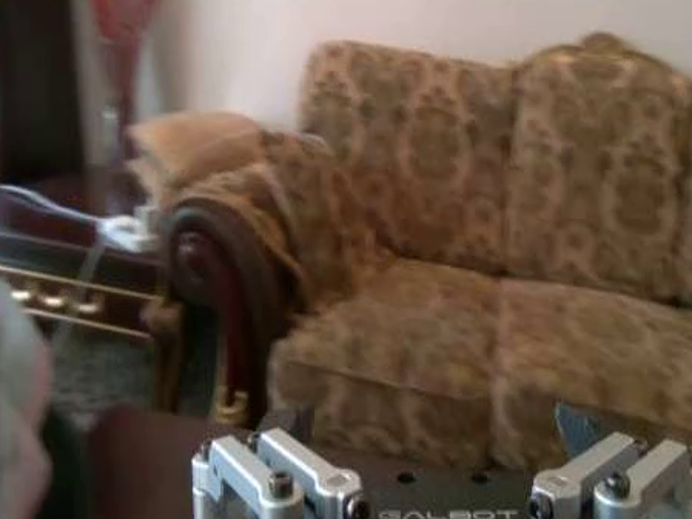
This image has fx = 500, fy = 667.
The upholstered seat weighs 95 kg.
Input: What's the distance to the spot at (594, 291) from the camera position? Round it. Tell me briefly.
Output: 5ft.
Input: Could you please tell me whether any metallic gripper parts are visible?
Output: Yes, silver gripper parts are visible.
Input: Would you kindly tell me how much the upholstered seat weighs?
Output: The upholstered seat weighs 95 kg.
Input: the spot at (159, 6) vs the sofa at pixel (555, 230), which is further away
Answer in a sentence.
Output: The spot at (159, 6) is more distant.
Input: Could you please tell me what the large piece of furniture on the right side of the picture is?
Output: It is a sofa with patterned upholstery.
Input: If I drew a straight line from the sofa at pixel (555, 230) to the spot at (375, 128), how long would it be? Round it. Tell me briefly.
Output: About 2ft, straight-line.
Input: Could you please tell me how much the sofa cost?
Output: Sorry, the photo can't show that.
